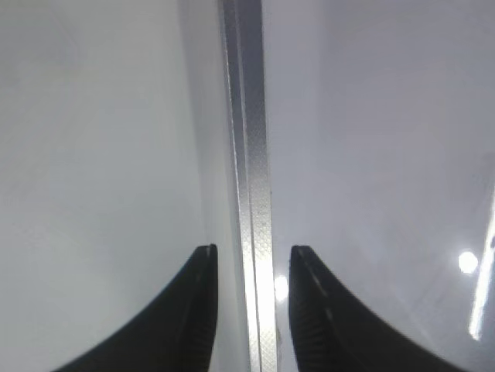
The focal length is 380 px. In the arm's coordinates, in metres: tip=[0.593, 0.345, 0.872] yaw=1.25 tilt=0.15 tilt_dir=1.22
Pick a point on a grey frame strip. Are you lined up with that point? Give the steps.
Grey frame strip: pixel (243, 29)
Where the gripper would land: (233, 191)
Gap right in the picture ~ 0.006 m
Gap up in the picture ~ 0.071 m
Picture right, in the arm's axes = (cos(yaw), sin(yaw)) = (cos(1.25), sin(1.25)) = (0.315, 0.949)
Picture up, in the arm's axes = (-sin(yaw), cos(yaw)) = (-0.949, 0.315)
Move = gap right * picture right + gap up * picture up = 0.006 * (0.315, 0.949) + 0.071 * (-0.949, 0.315) = (-0.065, 0.028) m
Target = tip + move = (0.593, 0.345) + (-0.065, 0.028) = (0.528, 0.373) m
Distance to move = sqrt((-0.065)**2 + 0.028**2) = 0.071 m
Lined up (within 0.02 m)? 0.071 >= 0.02, so no
